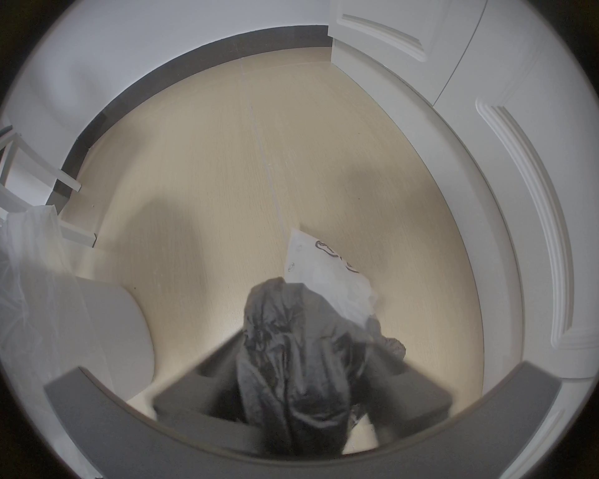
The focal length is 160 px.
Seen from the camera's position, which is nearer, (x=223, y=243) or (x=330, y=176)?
(x=223, y=243)

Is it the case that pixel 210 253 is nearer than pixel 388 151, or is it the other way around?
pixel 210 253

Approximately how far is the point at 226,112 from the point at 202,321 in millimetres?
374

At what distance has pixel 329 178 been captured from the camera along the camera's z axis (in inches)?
8.38

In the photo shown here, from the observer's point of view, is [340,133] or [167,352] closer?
[167,352]

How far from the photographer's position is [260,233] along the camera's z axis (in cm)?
19.4

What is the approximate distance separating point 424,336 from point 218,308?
0.863 ft

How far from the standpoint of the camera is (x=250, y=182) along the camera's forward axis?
21.3 centimetres

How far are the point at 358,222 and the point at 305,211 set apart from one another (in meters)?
0.068

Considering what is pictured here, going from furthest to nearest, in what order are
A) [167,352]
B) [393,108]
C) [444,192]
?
[393,108] → [444,192] → [167,352]

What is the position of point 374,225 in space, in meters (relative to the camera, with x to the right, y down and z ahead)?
(0.096, -0.019, 0.195)

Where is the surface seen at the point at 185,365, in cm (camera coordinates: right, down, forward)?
(-15.2, 16.7, 15.1)

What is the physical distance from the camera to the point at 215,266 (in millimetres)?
184

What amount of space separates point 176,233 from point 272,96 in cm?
32.5

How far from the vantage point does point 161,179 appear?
222 mm

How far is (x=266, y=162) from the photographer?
221 mm

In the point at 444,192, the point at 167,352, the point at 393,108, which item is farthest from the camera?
the point at 393,108

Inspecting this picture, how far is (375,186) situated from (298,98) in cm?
24.8

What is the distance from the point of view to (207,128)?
0.250 m

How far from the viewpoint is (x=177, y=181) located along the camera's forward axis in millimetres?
219

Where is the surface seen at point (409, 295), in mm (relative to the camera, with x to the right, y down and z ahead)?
(137, 69, 172)

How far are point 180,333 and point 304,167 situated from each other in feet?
0.927

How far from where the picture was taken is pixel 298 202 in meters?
0.204
